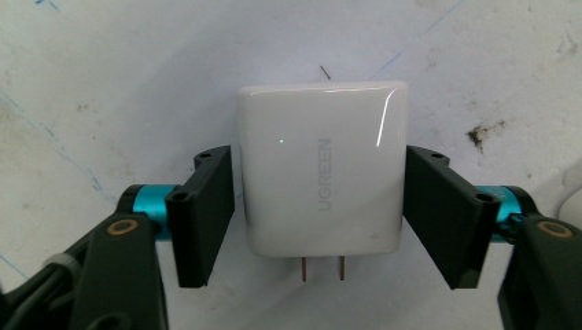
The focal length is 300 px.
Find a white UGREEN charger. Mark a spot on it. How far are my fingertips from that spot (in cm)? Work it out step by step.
Where the fingertips would meet: pixel (317, 170), depth: about 11.2 cm
White UGREEN charger: pixel (321, 131), depth: about 7.9 cm
Ahead = object depth - fingertip depth = 7.9 - 11.2 = -3.3 cm
Right of the fingertips: about -0.2 cm
Down from the fingertips: about -1.1 cm
Total distance = sqrt(ahead^2 + right^2 + down^2) = sqrt((-3.3)^2 + (-0.2)^2 + (-1.1)^2) = 3.5 cm
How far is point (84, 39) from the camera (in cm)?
9.9
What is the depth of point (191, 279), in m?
0.07
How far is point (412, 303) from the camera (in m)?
0.12
